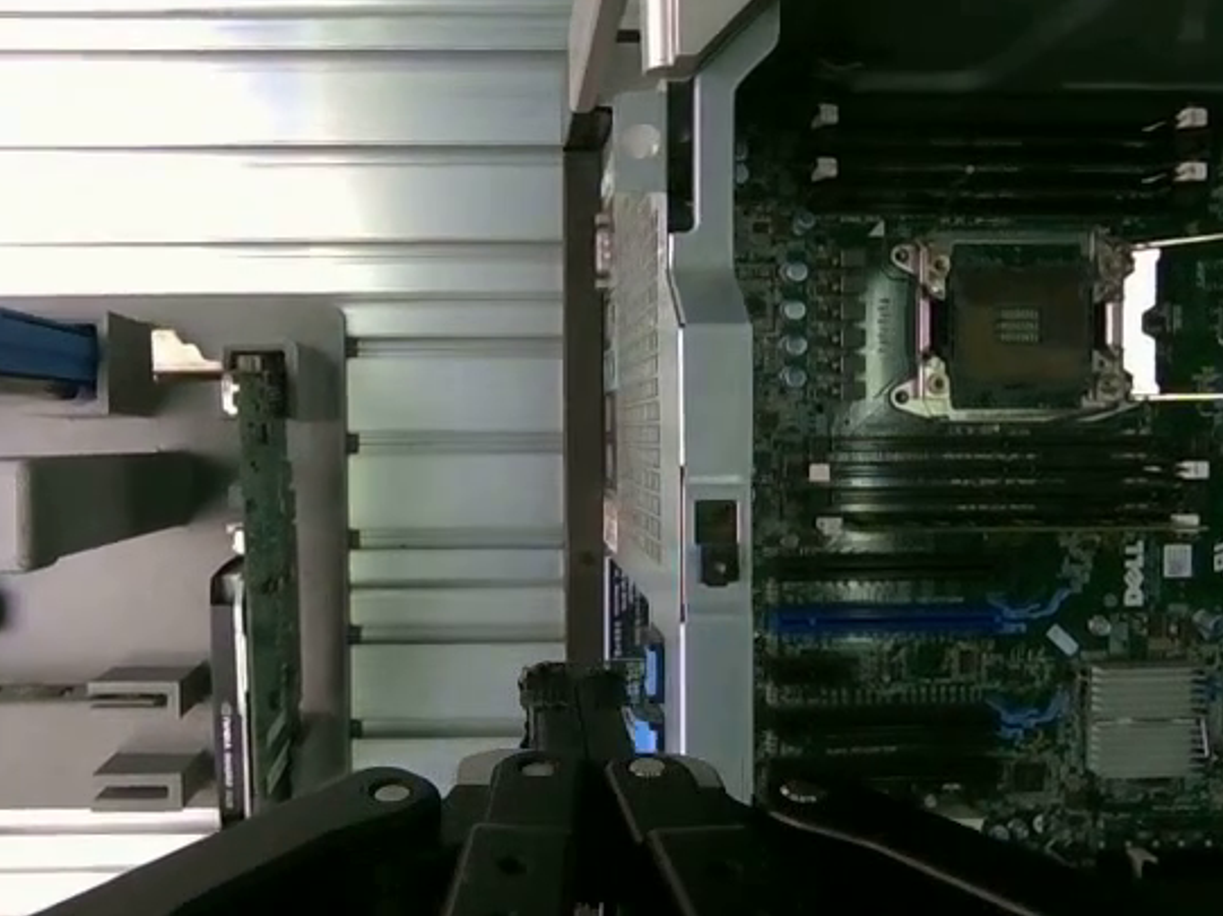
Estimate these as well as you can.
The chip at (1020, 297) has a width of 5.9 centimetres.
